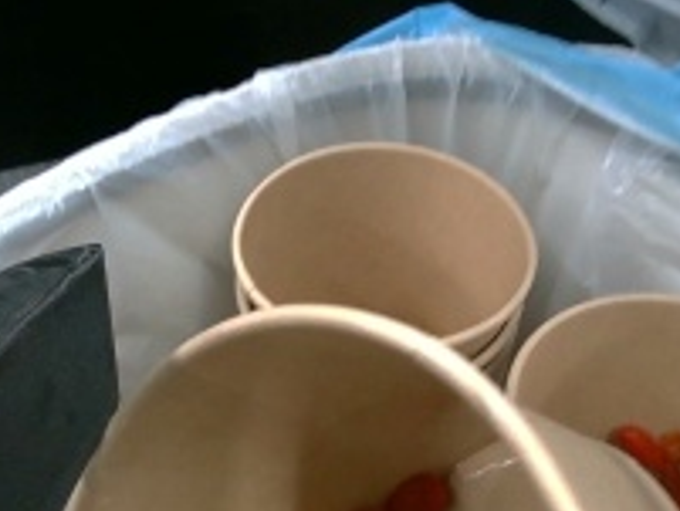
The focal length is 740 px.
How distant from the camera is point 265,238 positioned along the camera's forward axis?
193 mm

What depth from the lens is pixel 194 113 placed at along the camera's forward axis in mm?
186

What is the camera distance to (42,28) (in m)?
0.839

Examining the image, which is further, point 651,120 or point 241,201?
point 241,201

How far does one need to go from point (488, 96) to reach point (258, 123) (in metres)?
0.071

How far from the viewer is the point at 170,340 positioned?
21.6cm

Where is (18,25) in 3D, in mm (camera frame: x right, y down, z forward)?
(-360, -259, 834)

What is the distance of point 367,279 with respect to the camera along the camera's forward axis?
0.722ft

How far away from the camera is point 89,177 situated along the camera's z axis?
0.559 ft

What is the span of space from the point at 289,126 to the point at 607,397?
0.111m

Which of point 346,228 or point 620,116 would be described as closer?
point 620,116

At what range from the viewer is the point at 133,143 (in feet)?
0.583

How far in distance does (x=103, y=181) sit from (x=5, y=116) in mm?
876

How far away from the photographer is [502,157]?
228 millimetres

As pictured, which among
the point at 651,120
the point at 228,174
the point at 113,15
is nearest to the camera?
the point at 651,120

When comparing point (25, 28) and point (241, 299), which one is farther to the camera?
point (25, 28)

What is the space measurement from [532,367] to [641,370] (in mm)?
37

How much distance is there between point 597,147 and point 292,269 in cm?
9.2

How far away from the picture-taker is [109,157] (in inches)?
6.85

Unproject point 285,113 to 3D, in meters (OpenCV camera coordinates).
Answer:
(-0.014, -0.039, 0.200)

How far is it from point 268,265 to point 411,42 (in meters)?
0.079

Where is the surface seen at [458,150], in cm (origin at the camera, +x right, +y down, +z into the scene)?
(3.7, -3.3, 22.8)

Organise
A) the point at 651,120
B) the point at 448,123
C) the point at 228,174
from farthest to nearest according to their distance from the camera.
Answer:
the point at 448,123 → the point at 228,174 → the point at 651,120
